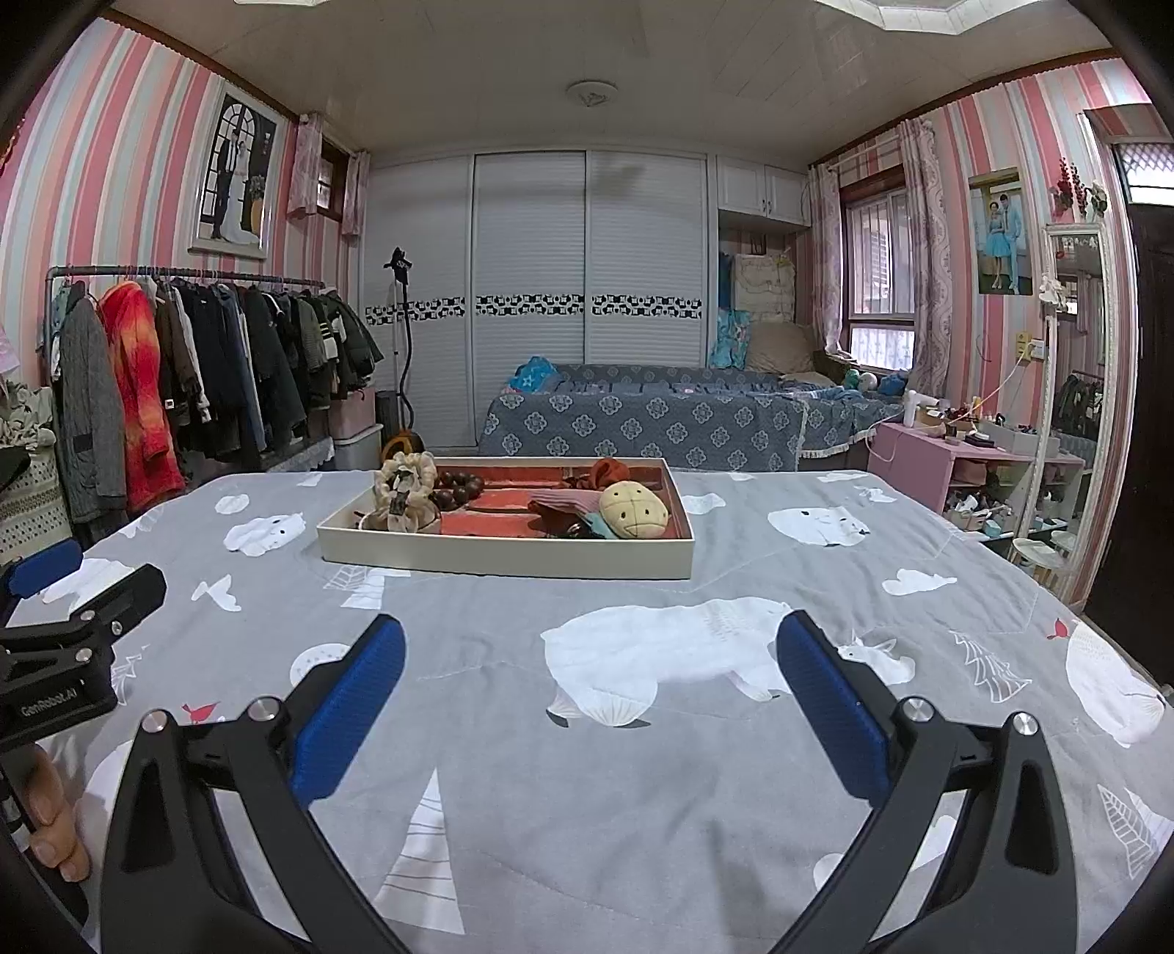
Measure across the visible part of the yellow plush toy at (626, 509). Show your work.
True size ≈ 6.0 cm
Edge pixels: (599, 509), (668, 509)
Apparent size = 668 − 599 = 69 px
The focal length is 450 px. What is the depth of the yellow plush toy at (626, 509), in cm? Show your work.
Depth = focal length × true size / apparent size = 450 × 6.0 / 69 = 39.1 cm
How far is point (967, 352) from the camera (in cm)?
176.1
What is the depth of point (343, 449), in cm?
267.9
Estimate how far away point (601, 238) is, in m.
3.28
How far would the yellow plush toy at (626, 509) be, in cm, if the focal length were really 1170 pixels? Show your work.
Depth = focal length × true size / apparent size = 1170 × 6.0 / 69 = 101.7 cm
